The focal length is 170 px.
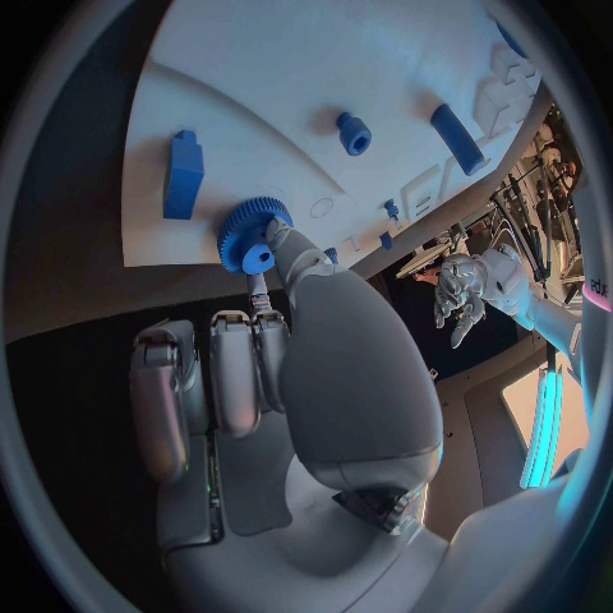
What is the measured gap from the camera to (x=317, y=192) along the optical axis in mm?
124

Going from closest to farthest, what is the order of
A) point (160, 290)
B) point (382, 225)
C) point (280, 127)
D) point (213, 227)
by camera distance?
point (280, 127), point (213, 227), point (160, 290), point (382, 225)

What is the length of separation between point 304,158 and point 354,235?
161 millimetres

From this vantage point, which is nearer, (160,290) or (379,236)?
(160,290)

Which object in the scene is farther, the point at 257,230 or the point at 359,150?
the point at 257,230

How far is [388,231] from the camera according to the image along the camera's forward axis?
0.276 m

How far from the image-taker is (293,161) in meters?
0.090

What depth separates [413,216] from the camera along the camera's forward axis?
0.230 m

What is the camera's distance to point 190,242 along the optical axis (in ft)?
0.354

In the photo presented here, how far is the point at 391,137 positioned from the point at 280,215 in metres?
0.087

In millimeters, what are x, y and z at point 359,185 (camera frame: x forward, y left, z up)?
(126, -48, 80)

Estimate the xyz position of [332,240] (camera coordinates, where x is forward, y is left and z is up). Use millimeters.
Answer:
(217, -40, 69)

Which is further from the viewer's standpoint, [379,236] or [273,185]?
[379,236]

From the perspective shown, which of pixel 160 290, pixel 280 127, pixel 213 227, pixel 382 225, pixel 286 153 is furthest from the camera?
pixel 382 225

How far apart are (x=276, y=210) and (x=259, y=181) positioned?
0.020 meters

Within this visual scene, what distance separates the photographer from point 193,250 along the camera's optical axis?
0.117 meters

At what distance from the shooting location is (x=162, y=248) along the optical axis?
0.097 meters

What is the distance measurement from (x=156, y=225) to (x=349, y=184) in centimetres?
13.6

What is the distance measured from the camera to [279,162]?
8.7 cm

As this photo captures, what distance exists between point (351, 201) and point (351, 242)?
0.100 m

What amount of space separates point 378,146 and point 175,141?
0.111m

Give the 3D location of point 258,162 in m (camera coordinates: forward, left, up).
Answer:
(0.082, 0.024, 0.064)

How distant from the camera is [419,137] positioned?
88mm
